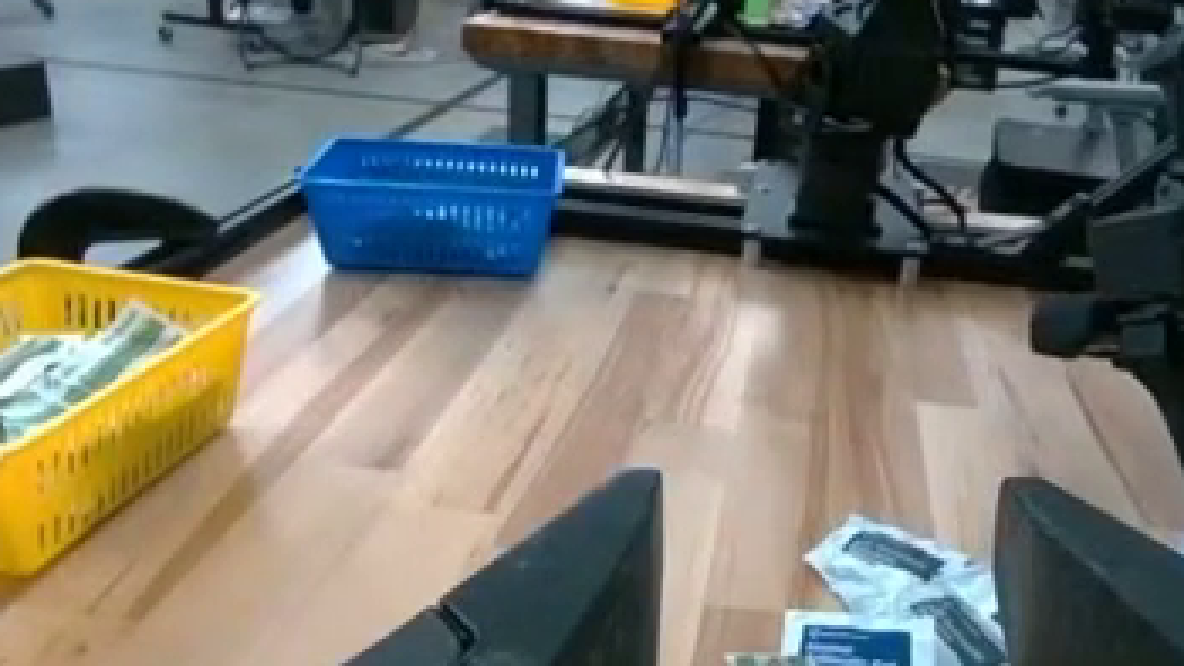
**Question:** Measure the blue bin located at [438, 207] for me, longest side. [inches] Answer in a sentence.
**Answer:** It's 5.6 inches long.

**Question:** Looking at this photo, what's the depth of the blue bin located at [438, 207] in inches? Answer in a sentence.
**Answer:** I'd estimate 25.9 inches.

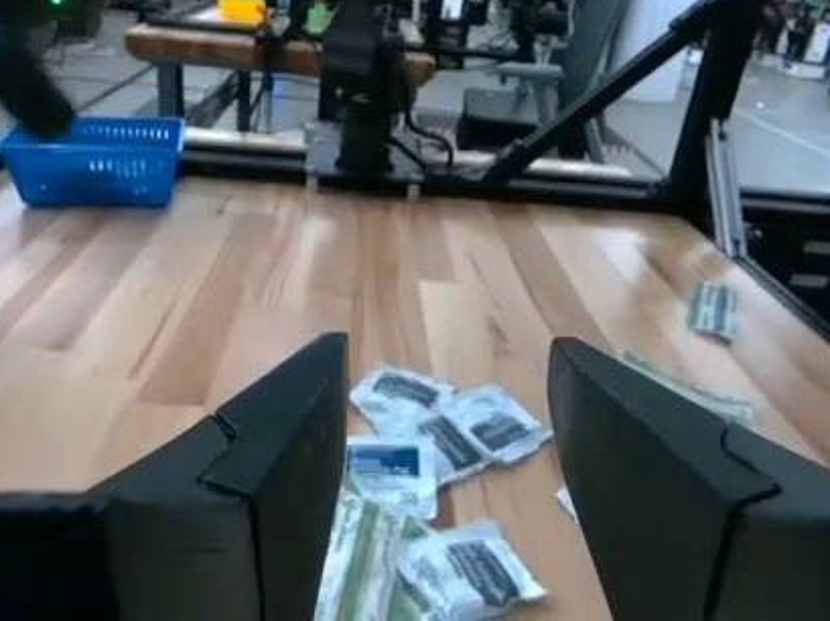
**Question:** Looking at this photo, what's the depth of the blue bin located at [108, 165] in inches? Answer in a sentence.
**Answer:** I'd estimate 23.2 inches.

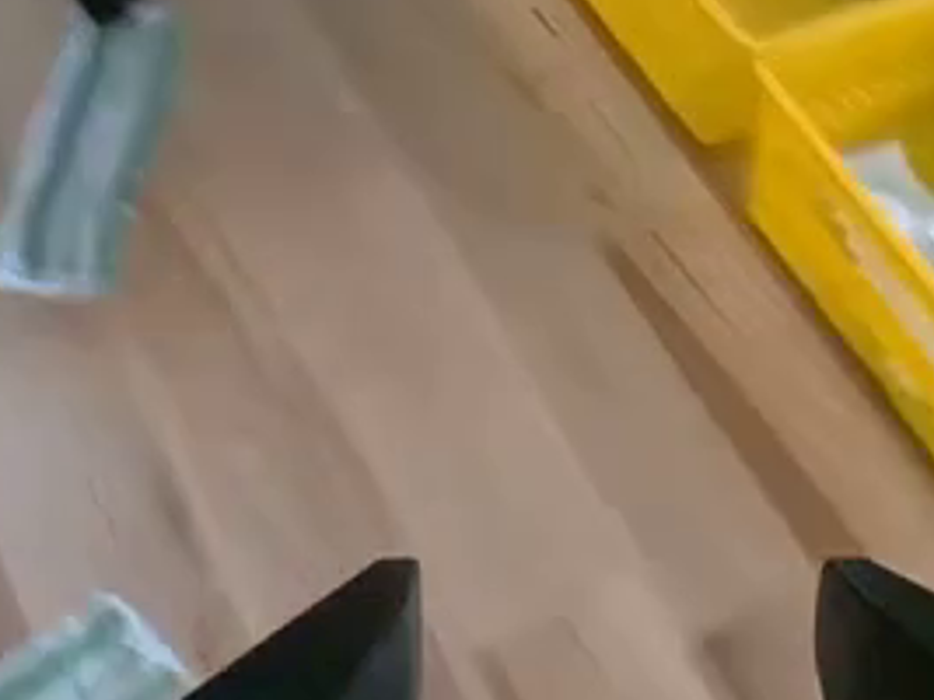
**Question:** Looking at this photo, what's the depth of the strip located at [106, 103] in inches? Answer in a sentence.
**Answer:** I'd estimate 13.1 inches.

